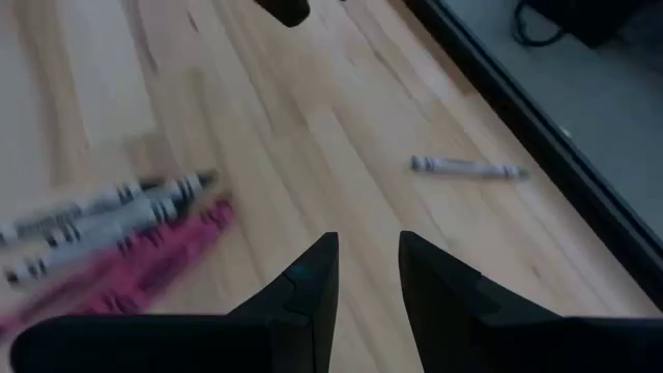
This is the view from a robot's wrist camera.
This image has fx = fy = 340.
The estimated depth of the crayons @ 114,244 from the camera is 18.2 cm.
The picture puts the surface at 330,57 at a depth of 28.5 cm.
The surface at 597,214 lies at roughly 23.4 cm from the camera.
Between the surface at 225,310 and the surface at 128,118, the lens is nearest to the surface at 225,310.
